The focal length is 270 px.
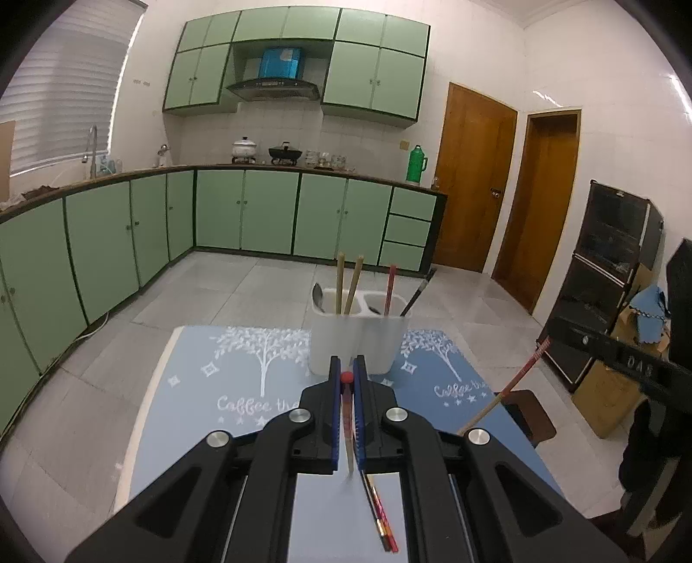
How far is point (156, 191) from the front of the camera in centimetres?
136.5

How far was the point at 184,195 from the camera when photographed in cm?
177.1

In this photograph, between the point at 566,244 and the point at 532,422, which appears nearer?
the point at 532,422

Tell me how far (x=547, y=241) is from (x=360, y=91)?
216.7 centimetres

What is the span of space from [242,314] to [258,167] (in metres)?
1.222

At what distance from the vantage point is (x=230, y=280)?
1755 millimetres

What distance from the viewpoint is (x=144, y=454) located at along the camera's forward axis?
0.702 ft

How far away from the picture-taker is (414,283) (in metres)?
2.199

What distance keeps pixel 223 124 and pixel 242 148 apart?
596 mm

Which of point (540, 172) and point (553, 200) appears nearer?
point (553, 200)

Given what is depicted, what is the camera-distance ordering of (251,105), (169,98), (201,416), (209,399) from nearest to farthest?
1. (201,416)
2. (209,399)
3. (169,98)
4. (251,105)

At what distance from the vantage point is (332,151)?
2312mm

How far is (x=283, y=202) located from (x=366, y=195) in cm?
67.0

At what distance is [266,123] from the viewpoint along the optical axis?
214.7 cm

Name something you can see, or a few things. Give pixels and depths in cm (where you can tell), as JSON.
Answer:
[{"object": "red-ended chopstick", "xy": [346, 377]}, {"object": "white holder", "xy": [354, 342], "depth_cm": 40.1}, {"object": "red chopstick", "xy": [381, 516], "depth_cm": 21.6}]

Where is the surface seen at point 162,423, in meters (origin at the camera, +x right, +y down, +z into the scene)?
(-0.251, 0.176, 0.265)

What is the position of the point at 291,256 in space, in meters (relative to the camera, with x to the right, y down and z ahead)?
(-0.470, -0.325, 2.237)

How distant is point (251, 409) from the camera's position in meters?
0.332
